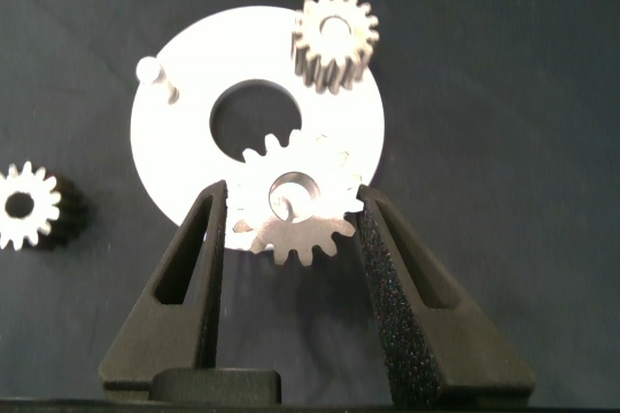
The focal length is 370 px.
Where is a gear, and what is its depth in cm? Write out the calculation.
Location: (335, 36)
Edges: (292, 47), (373, 47)
Span in pixels = 373 − 292 = 81 px
True span ≈ 3.9 cm
Depth = focal length × true span / span in pixels = 370 × 3.9 / 81 = 17.8 cm
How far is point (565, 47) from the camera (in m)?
0.214
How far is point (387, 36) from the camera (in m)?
0.218
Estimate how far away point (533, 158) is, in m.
0.204
